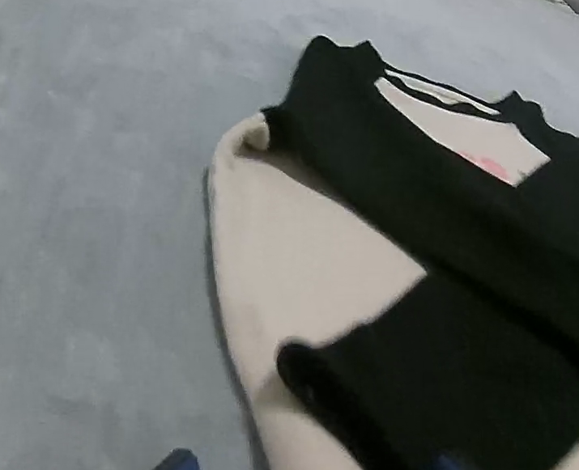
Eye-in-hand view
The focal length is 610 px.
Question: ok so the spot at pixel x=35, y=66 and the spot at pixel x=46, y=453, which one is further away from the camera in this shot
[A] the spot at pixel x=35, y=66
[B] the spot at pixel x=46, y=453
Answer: A

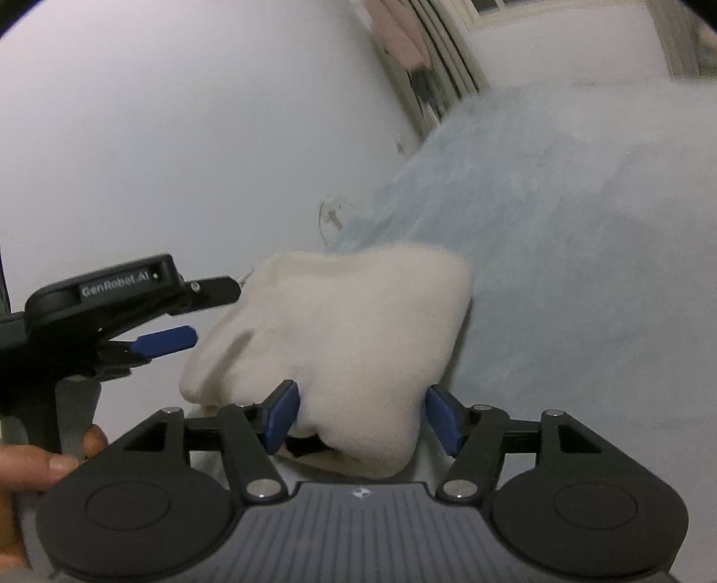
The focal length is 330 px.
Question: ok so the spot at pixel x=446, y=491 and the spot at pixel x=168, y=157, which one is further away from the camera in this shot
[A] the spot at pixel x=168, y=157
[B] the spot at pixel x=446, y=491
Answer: A

